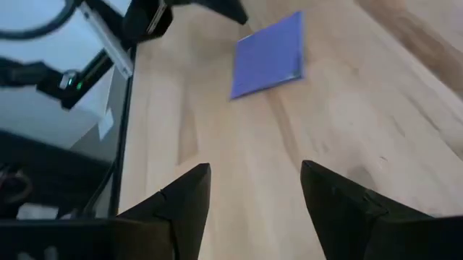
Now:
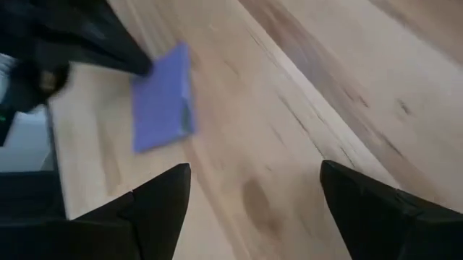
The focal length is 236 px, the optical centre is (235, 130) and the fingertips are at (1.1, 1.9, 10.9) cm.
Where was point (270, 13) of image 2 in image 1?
[405, 26]
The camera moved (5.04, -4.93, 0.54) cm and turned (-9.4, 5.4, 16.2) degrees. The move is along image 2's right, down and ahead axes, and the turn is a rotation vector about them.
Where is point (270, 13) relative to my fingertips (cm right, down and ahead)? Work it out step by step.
Same point in image 1: (405, 26)
Lens distortion: small
With the camera's turn undone = (405, 26) rotated by (9.4, -5.4, -16.2) degrees = (347, -60)
Parallax in x = 347 − 270 = 77 px
Pixels from centre = 347 − 235 = 112 px
Depth = (focal length × move right − pixels from centre × move ahead) / parallax = (236 × 5.04 − 112 × 0.54) / 77 = (1189.44 − 60.48) / 77 = 1128.96 / 77 = 14.7 cm
Right of the camera = (x − centre x) × depth / focal length = (270 − 235) × 14.7 / 236 = 2.2 cm
Down from the camera = (y − centre y) × depth / focal length = (13 − 130) × 14.7 / 236 = -7.3 cm
Offset = (right, down, depth) − fingertips = (2.2, -7.3, 14.7) − (1.1, 1.9, 10.9) = (1.1, -9.2, 3.8) cm
Between the fingers? no
